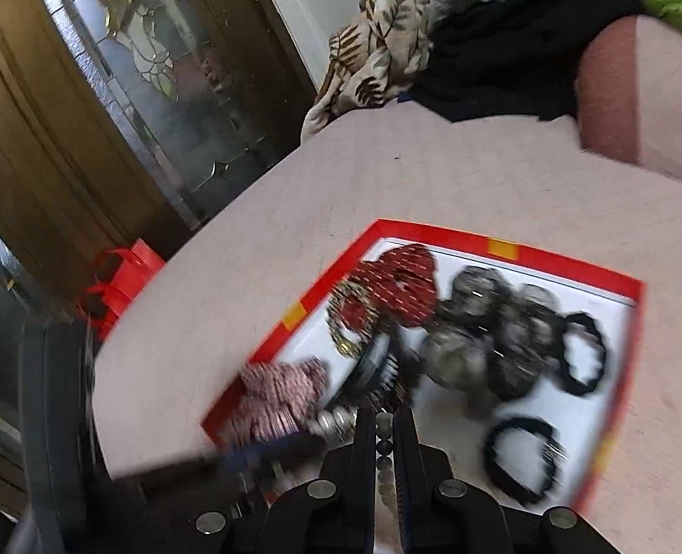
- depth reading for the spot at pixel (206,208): 96.2 centimetres
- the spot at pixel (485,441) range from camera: 18.7 centimetres
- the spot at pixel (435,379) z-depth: 21.3 centimetres
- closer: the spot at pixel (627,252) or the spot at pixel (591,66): the spot at pixel (627,252)
